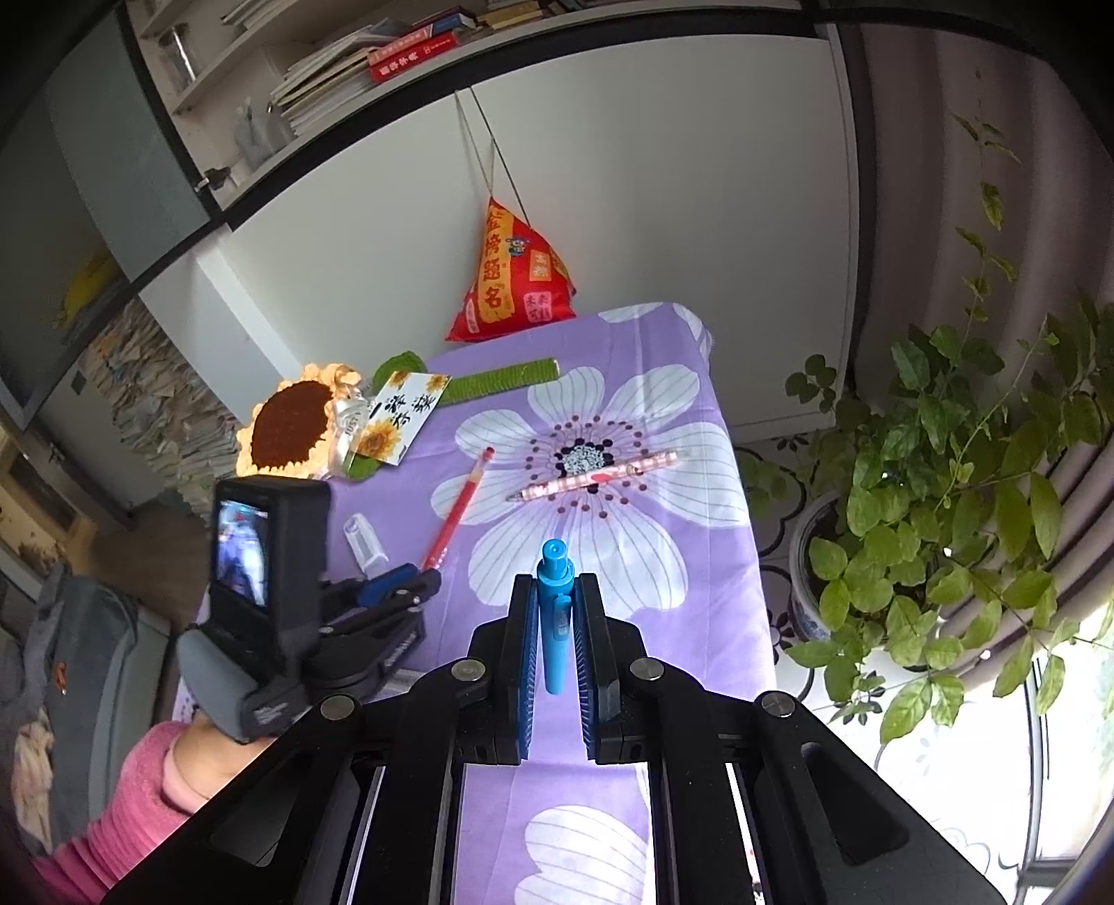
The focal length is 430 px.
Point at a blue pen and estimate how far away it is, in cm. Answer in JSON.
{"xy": [555, 570], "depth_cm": 10.9}
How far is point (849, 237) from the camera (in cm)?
50.6
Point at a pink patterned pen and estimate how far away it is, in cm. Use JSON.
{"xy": [659, 460], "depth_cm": 30.8}
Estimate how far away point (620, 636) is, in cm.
9.3
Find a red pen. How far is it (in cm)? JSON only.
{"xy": [435, 557], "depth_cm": 31.8}
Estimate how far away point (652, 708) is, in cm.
7.1
